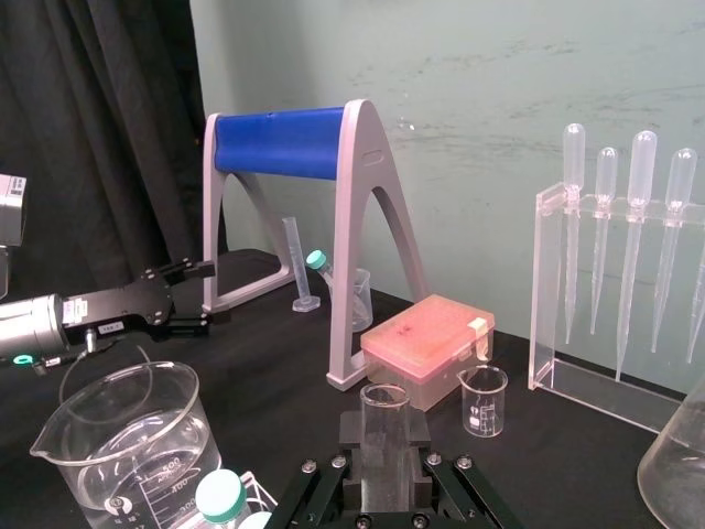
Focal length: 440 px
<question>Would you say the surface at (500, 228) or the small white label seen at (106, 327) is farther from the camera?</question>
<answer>The surface at (500, 228).</answer>
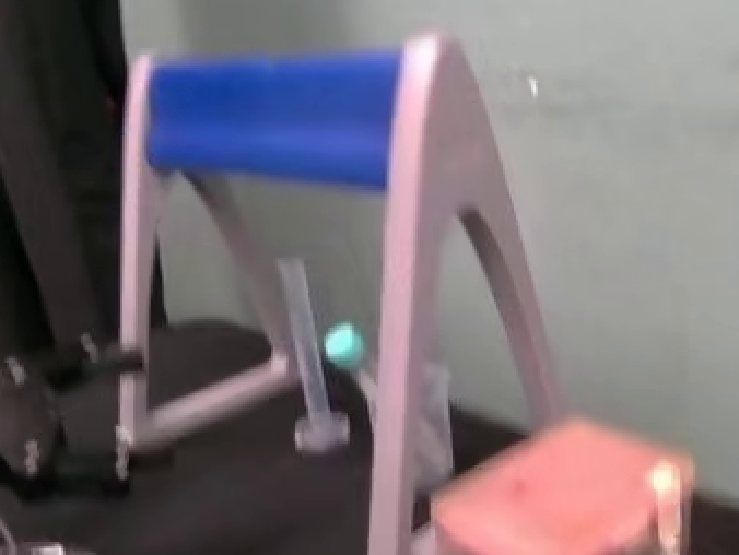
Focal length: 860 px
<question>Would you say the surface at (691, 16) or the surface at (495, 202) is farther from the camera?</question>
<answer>The surface at (691, 16).</answer>
